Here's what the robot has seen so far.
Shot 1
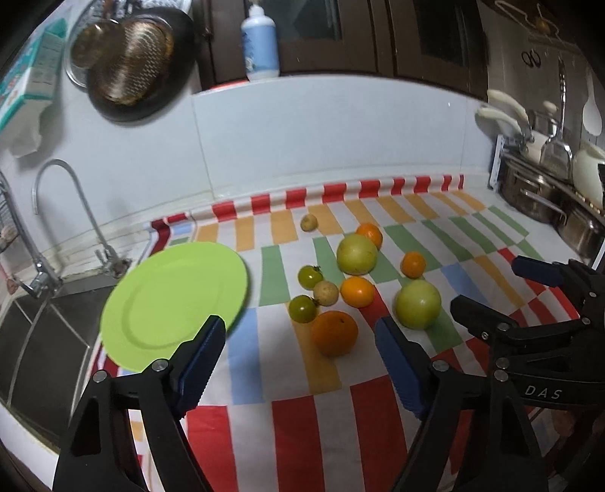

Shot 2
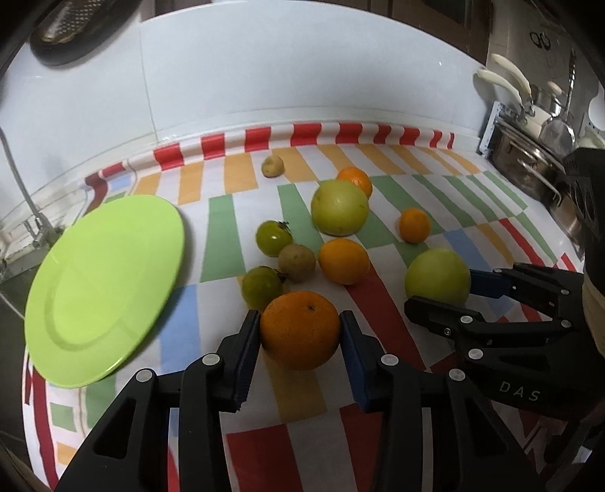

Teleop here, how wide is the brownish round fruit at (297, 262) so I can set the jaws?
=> About 2.7 centimetres
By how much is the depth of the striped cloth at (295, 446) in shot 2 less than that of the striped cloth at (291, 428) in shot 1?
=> 5.2 centimetres
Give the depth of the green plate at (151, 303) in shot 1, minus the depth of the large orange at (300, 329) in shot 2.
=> 16.5 centimetres
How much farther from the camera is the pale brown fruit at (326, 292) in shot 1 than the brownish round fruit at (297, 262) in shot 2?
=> 7.8 centimetres
